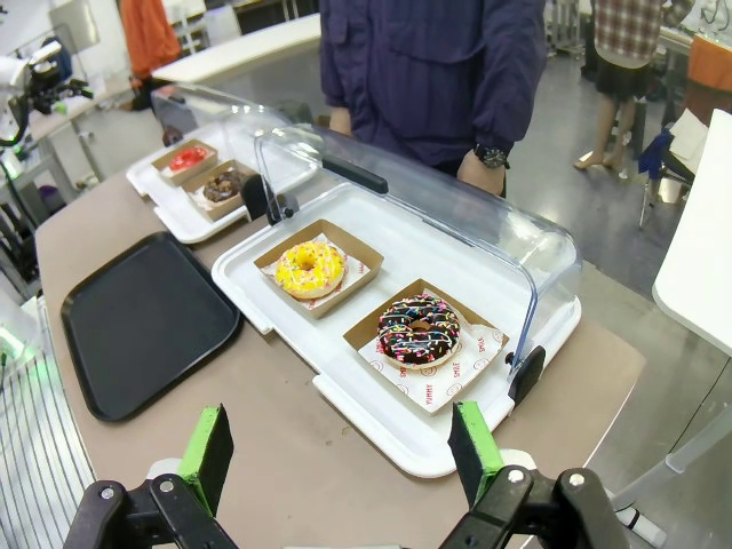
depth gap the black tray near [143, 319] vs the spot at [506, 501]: 48.1 centimetres
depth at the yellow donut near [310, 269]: 55.8 centimetres
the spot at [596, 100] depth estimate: 316.1 centimetres
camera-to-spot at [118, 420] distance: 44.3 centimetres
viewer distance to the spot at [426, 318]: 46.5 centimetres
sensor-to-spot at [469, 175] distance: 76.0 centimetres
